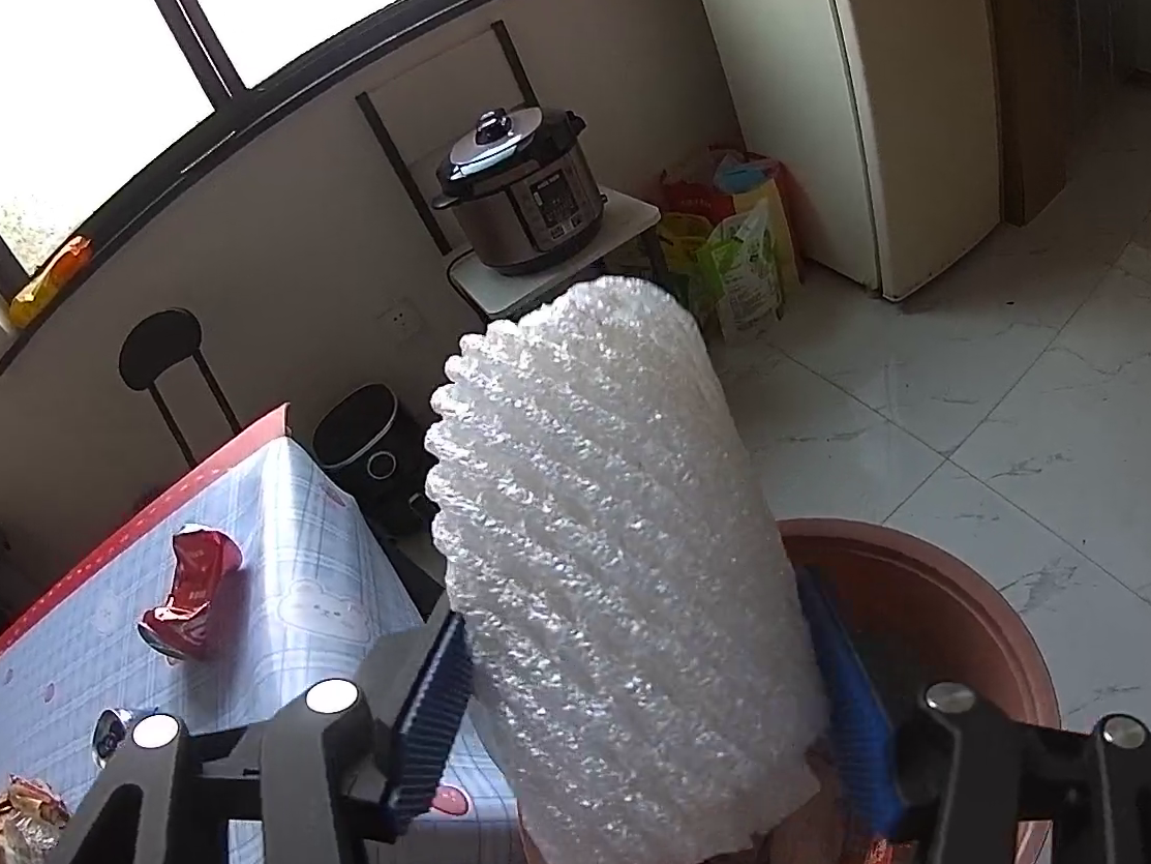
1. In 'the white foam sleeve seen at (618, 582) is ___ the camera than the crushed red can seen at (189, 592)', which phrase, closer to or farther from, would make the sentence right?
closer to
2. In the image, which direction should the white foam sleeve seen at (618, 582) be nudged to increase its distance from the crushed red can seen at (189, 592), left or right?
right
3. If a second camera were placed far out along the first camera's view direction, facing back at it, which object would it see as closer, the white foam sleeve seen at (618, 582) or the crushed red can seen at (189, 592)?
the crushed red can
